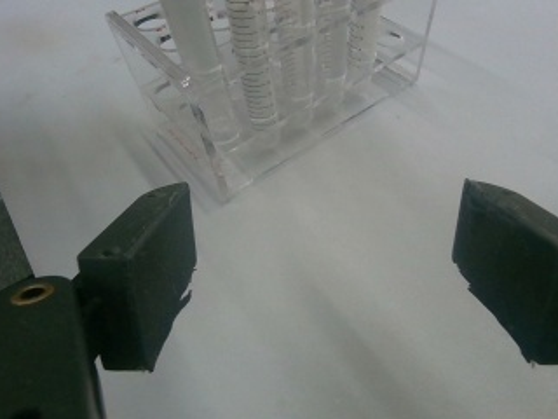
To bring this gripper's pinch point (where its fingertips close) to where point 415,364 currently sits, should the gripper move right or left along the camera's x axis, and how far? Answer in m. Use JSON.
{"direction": "right", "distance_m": 0.039}

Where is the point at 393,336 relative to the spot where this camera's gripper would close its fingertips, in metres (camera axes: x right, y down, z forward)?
(0.032, 0.045, 0.041)

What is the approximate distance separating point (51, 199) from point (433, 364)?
211 mm

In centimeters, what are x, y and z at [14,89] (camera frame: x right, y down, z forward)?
(-19.1, -8.7, 28.3)

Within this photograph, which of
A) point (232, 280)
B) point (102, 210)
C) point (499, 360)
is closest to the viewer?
point (499, 360)

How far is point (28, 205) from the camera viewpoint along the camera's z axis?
216mm

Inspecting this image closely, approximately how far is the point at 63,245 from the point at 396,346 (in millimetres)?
168

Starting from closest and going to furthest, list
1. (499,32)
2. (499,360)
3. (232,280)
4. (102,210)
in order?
(499,360) → (232,280) → (102,210) → (499,32)

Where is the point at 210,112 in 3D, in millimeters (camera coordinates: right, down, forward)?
(-29, -42, 164)

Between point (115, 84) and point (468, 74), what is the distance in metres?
0.247

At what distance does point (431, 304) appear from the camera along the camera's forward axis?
159 millimetres

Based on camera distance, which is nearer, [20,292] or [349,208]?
[20,292]

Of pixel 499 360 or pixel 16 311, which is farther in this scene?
pixel 499 360

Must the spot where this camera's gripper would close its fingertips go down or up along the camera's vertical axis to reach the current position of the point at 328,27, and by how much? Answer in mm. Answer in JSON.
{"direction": "up", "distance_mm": 92}

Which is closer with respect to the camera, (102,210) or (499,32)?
(102,210)

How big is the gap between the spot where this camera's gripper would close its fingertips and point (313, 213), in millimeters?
82

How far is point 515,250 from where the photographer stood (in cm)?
7.6

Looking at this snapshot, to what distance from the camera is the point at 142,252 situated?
0.247ft

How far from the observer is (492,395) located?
0.448ft

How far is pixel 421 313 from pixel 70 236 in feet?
0.576

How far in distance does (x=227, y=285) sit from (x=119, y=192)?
0.290ft

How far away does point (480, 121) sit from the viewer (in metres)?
0.222

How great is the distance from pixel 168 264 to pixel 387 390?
0.335ft

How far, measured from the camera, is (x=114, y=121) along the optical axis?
25.2cm

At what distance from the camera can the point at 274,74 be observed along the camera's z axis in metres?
0.179

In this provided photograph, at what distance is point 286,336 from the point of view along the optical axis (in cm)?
15.8

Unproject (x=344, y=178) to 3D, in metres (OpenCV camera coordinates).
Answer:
(0.036, -0.017, 0.205)
